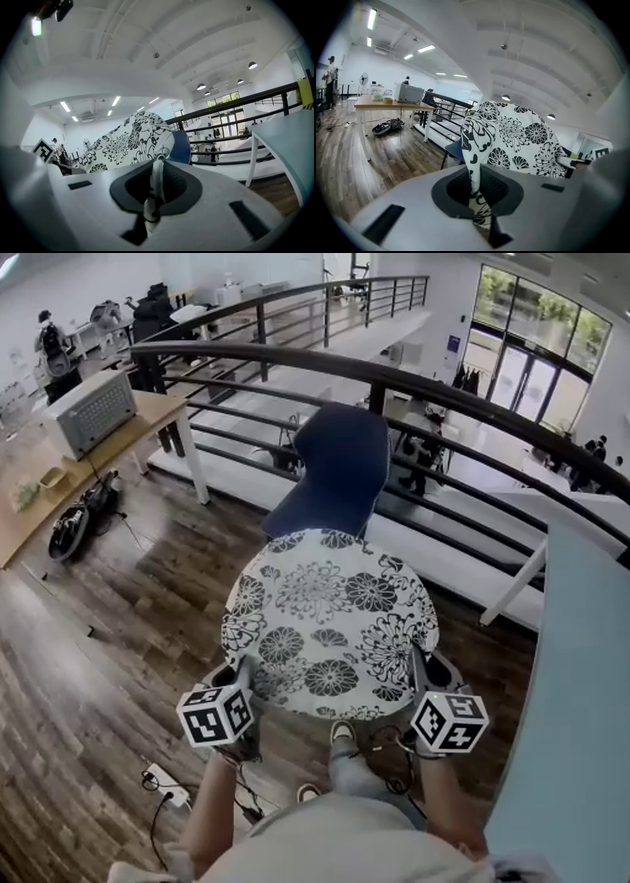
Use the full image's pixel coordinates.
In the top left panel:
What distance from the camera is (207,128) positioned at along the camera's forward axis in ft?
2.816

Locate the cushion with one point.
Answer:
[130, 142]

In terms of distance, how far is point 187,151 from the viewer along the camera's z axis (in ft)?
2.915

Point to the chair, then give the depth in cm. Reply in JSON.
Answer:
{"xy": [181, 145], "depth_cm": 95.6}
